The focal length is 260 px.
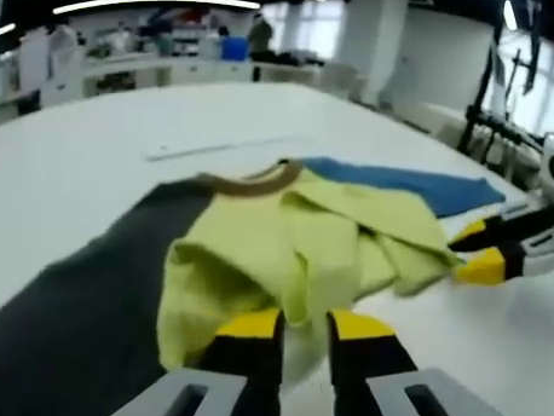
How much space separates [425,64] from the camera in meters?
3.361

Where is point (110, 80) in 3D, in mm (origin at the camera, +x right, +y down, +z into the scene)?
(-2845, -2075, 3245)

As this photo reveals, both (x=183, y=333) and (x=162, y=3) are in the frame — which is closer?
(x=183, y=333)

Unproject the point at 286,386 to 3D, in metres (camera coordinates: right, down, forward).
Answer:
(0.002, 0.098, 0.117)

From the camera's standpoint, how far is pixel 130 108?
0.529 m

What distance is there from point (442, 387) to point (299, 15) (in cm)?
613.3

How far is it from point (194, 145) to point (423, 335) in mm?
366

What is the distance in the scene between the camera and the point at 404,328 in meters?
0.152

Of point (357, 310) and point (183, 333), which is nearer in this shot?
point (183, 333)

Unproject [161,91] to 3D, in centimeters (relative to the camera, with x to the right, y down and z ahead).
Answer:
(-37.5, -36.4, 69.9)

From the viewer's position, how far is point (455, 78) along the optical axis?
3.032 m

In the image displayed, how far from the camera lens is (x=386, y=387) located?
5.2cm

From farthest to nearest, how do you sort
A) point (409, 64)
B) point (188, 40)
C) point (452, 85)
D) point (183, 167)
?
point (188, 40) → point (409, 64) → point (452, 85) → point (183, 167)

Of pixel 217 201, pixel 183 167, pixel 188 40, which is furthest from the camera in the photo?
pixel 188 40

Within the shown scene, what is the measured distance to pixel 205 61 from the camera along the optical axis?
6.713ft

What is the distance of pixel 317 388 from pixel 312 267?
0.074m

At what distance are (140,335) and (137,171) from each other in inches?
8.78

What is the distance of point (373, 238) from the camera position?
0.729 feet

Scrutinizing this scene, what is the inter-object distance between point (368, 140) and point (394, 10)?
4.354 metres

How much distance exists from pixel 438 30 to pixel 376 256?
4.911 m

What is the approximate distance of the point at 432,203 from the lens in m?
0.300

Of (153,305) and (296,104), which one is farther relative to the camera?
(296,104)

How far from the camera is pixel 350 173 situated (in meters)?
0.334
